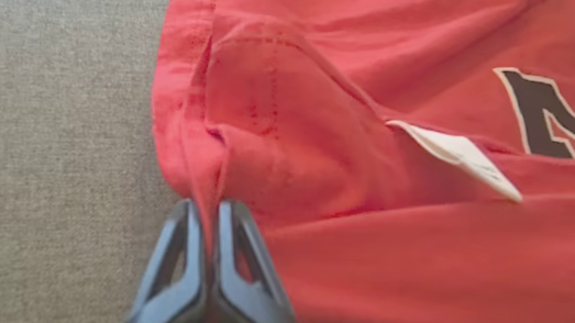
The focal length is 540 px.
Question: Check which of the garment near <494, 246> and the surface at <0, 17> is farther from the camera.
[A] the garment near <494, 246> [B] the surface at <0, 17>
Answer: B

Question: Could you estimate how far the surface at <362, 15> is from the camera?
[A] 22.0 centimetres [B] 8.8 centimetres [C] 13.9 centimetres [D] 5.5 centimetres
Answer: A

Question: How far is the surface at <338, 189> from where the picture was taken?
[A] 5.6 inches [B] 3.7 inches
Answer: A

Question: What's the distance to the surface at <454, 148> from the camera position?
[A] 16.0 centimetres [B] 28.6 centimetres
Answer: A

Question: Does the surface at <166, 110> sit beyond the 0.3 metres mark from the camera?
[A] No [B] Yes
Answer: A

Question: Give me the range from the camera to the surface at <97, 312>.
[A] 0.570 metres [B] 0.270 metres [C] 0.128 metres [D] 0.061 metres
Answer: C

